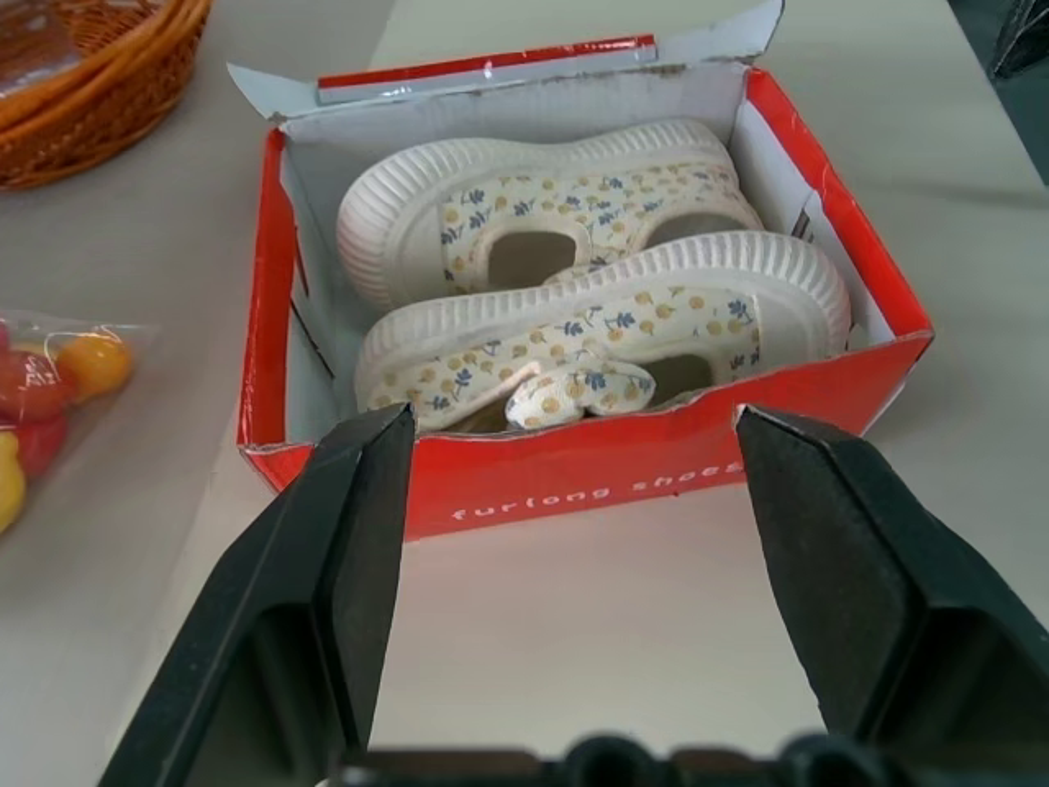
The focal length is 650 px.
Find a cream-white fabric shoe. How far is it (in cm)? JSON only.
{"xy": [453, 217], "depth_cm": 22.7}
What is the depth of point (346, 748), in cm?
7.0
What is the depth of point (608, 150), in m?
0.236
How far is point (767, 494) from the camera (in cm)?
9.5
